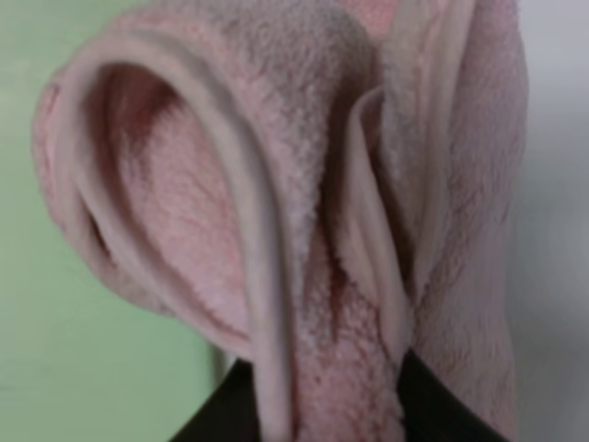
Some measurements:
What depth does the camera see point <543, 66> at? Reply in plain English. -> Approximately 9.2 in.
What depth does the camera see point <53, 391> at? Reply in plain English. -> Approximately 9.1 in.
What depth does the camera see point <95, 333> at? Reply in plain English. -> Approximately 9.0 in.
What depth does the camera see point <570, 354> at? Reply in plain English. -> Approximately 10.1 in.
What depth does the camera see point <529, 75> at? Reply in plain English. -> Approximately 9.2 in.
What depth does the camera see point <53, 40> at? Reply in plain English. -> Approximately 8.2 in.
